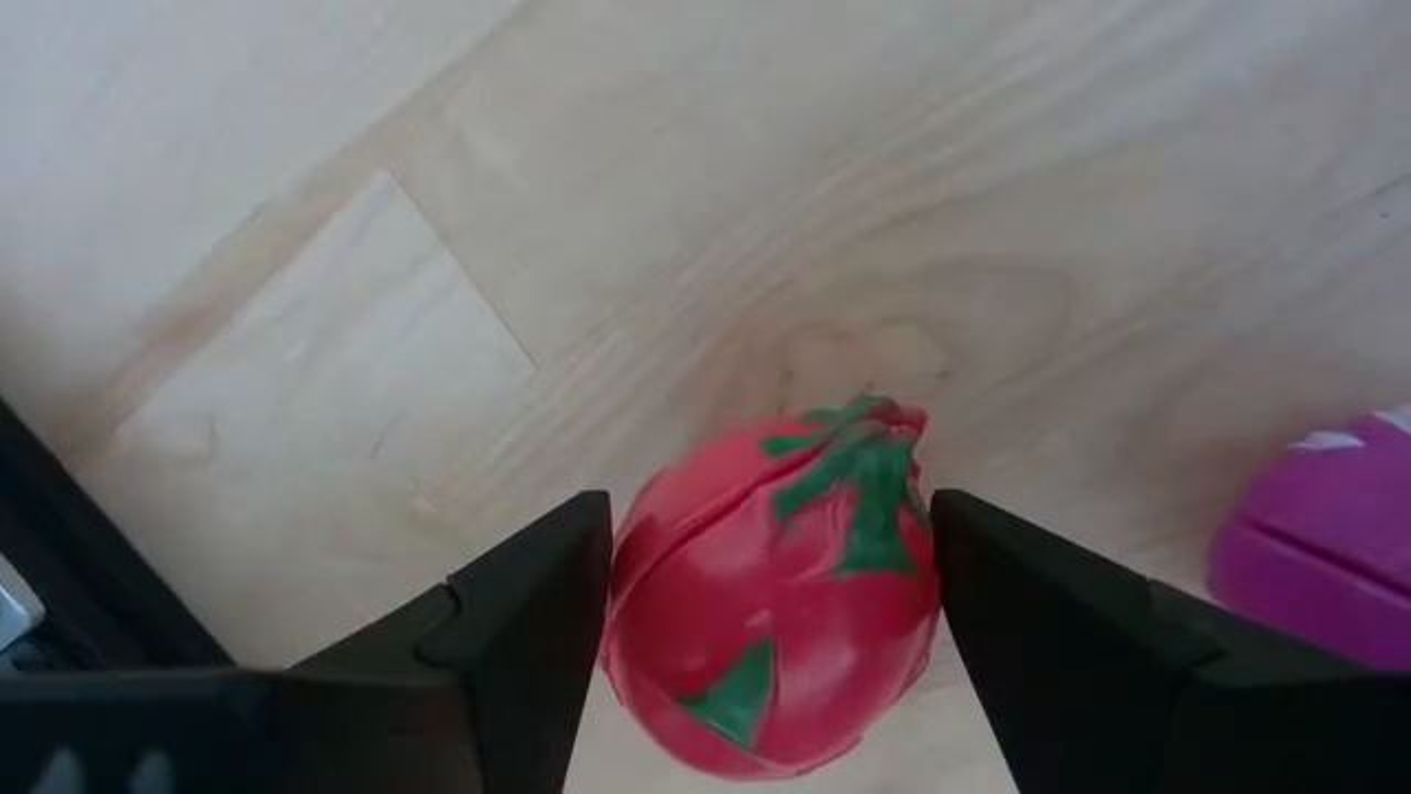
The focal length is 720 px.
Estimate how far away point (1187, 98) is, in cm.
10.0
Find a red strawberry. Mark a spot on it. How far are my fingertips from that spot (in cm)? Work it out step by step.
Where the fingertips would meet: at (777, 527), depth ≈ 11.0 cm
Red strawberry: at (777, 583), depth ≈ 8.8 cm
Forward = object depth - fingertip depth = 8.8 - 11.0 = -2.2 cm
Right of the fingertips ≈ -0.2 cm
Down from the fingertips ≈ 0.3 cm
Straight-line distance = √(forward² + right² + down²) = √((-2.2)² + (-0.2)² + 0.3²) = 2.2 cm
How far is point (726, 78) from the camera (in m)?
0.112
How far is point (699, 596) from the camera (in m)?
0.090
